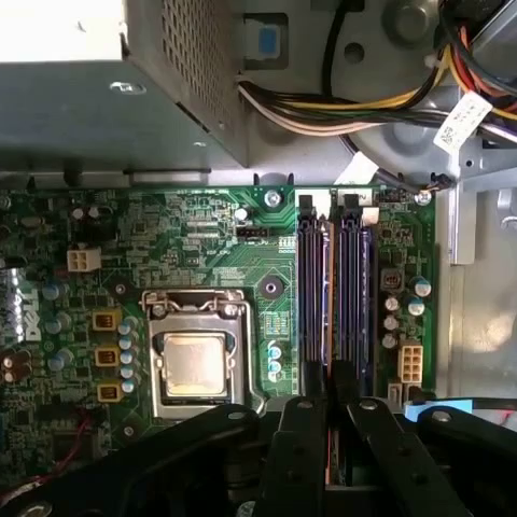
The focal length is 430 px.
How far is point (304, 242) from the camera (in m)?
0.201
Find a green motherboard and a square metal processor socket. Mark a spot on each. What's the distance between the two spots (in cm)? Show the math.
Green motherboard: at (136, 309), depth ≈ 21.1 cm
Square metal processor socket: at (193, 372), depth ≈ 21.1 cm
Gap across the image ≈ 4.2 cm
Depth gap = 21.1 - 21.1 = 0.0 cm
Total distance = √(gap across the image² + depth gap²) = √(4.2² + 0.0²) = 4.2 cm
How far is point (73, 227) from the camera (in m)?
0.208
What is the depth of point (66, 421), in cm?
22.0
